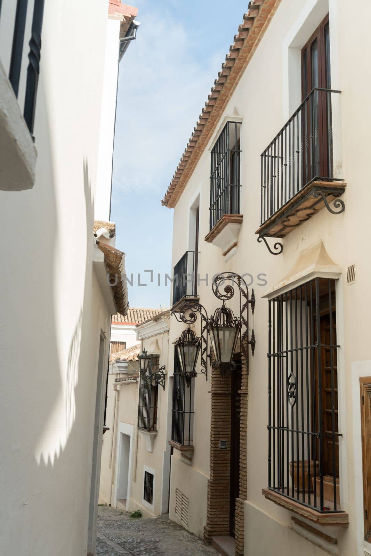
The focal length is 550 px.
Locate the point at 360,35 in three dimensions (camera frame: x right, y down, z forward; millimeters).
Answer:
(1510, -2087, 4719)

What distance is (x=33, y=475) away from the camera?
2.38m

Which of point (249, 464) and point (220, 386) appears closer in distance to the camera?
point (249, 464)

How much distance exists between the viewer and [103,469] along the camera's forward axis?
18672 mm

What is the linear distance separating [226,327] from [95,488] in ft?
8.49

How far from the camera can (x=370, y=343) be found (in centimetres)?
422

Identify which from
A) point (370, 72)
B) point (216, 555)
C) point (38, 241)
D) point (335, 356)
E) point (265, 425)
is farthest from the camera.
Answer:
point (216, 555)

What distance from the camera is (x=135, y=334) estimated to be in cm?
3088

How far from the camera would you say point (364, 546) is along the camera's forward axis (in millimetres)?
4051

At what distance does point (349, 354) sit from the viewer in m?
4.53

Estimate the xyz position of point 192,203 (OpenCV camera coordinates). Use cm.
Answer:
(16, -163, 1188)

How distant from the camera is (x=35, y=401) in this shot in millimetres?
2389

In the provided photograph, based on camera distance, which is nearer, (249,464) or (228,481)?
(249,464)

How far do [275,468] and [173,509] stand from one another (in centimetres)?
594

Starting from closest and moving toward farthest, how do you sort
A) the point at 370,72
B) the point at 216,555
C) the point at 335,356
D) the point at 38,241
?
the point at 38,241, the point at 370,72, the point at 335,356, the point at 216,555

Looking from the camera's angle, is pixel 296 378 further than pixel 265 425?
No

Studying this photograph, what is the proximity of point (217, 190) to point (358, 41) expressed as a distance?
4522 millimetres

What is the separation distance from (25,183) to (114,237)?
19.2 feet

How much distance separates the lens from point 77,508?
450 cm

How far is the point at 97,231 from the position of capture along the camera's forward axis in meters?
5.45

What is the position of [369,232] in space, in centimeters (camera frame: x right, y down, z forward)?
(146, -36, 436)

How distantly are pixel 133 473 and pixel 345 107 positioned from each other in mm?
12591

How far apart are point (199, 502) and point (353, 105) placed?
22.6 feet
